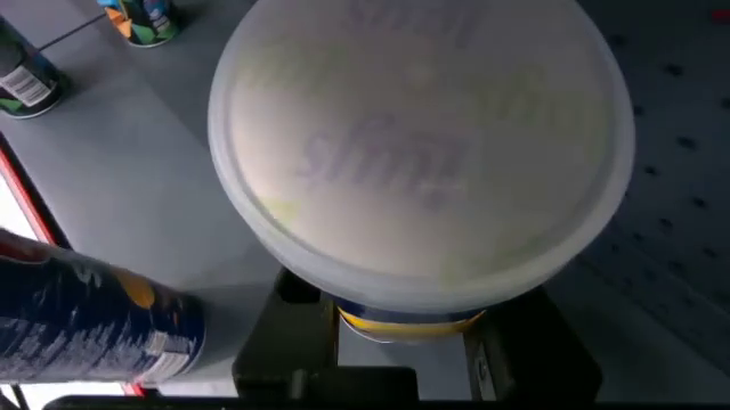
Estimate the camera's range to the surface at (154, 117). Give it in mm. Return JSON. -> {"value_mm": 367}
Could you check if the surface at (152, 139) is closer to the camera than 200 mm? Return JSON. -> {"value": false}
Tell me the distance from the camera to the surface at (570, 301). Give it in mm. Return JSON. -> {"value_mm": 270}
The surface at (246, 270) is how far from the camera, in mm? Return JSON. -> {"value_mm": 293}
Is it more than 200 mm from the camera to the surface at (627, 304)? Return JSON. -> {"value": true}
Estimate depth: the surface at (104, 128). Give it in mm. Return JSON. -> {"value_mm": 365}
